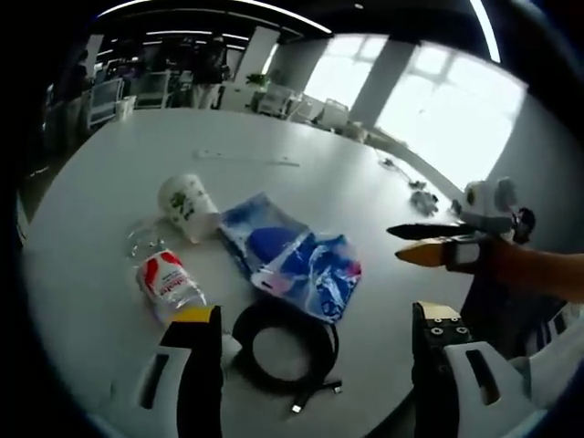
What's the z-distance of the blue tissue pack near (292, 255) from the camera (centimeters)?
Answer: 26.0 centimeters
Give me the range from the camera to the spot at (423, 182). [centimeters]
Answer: 108.6 centimeters
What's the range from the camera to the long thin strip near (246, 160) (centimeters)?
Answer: 45.8 centimeters
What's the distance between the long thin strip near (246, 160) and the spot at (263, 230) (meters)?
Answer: 0.264 meters
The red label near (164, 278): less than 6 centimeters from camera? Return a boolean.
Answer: false
